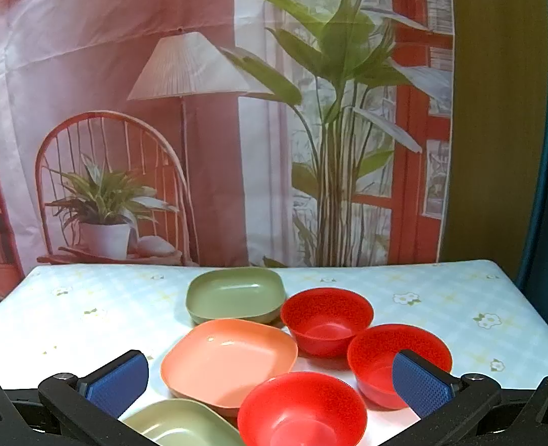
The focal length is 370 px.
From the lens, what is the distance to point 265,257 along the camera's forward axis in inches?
30.69

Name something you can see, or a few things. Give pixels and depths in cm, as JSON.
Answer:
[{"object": "pale green plate", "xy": [182, 429], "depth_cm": 33.8}, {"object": "table", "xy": [86, 310], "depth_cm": 57.0}, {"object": "orange plate", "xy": [230, 365], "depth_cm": 43.7}]

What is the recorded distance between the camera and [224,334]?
47.6 centimetres

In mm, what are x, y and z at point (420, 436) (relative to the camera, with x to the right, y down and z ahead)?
(28, 40, 60)

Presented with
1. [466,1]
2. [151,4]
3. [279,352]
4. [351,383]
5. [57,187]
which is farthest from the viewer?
[57,187]

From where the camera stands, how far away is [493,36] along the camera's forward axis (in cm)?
57.5

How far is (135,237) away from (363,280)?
491 mm

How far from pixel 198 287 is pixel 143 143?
328mm

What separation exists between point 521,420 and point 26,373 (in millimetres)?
562

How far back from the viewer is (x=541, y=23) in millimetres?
561

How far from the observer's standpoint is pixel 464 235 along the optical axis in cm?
70.6

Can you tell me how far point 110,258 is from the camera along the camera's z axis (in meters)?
0.824

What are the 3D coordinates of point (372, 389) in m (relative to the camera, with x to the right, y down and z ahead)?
(0.097, 0.160, 0.335)

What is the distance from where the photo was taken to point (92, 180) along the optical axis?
762 mm

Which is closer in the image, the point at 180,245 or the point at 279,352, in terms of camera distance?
the point at 279,352

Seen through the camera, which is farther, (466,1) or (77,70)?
(77,70)

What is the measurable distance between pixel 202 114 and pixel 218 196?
166 millimetres

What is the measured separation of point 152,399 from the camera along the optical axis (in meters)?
0.385
